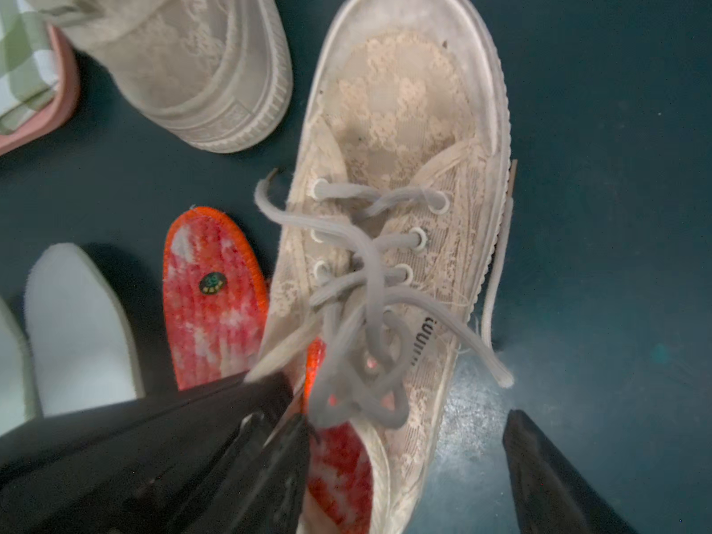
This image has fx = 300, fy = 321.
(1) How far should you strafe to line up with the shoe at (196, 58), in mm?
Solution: Probably 90 millimeters left.
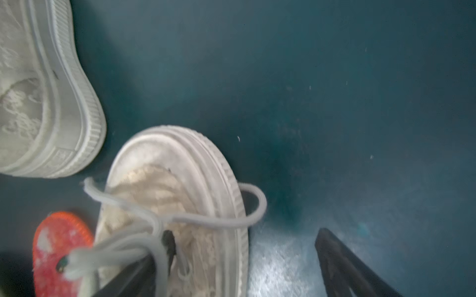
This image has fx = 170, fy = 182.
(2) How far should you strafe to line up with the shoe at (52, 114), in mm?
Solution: Probably 147 millimeters left.
